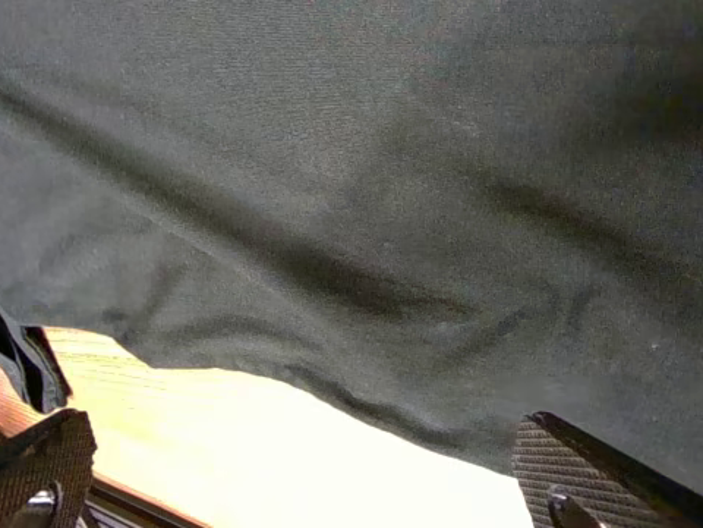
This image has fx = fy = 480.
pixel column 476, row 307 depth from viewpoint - 16.8 cm.
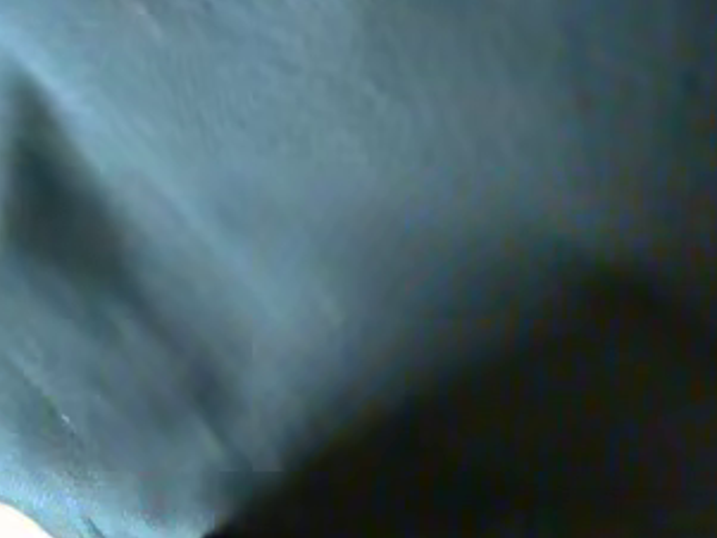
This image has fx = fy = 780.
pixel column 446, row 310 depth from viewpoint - 8.2 cm.
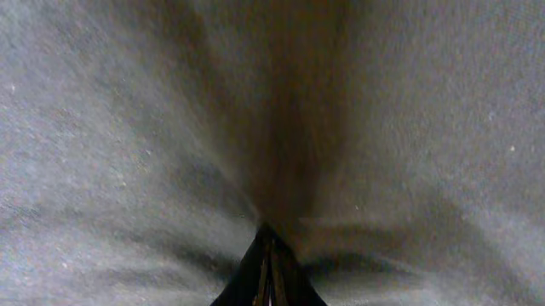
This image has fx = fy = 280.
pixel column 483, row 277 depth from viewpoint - 9.5 cm.
